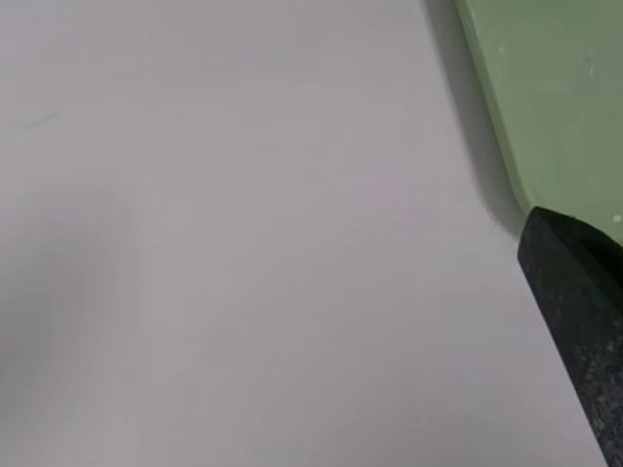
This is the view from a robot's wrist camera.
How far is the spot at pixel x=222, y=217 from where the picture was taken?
I'd say 27.5 cm.
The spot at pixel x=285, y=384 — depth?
Estimated at 26.8 cm.
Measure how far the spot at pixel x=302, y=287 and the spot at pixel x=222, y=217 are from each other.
Approximately 3.6 cm.
